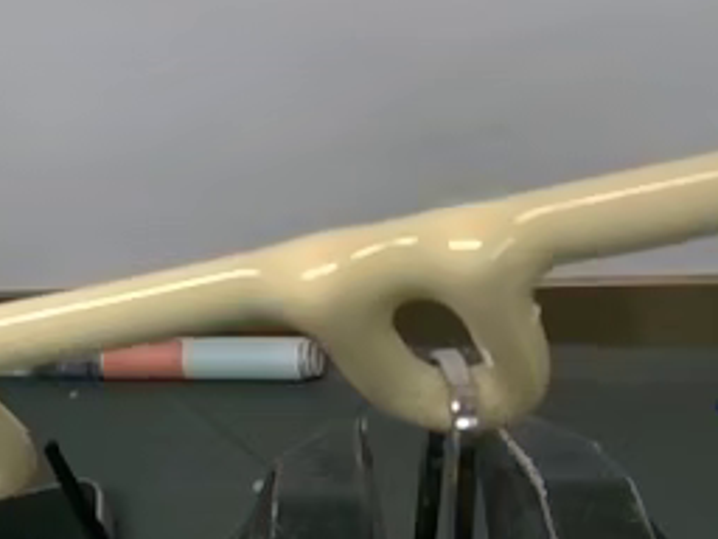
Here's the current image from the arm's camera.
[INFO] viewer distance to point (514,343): 9.6 cm.
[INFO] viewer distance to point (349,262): 9.7 cm.
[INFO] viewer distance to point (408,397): 10.0 cm.
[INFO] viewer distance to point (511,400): 9.8 cm.
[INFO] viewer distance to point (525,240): 9.3 cm.
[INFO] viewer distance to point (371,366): 9.8 cm.
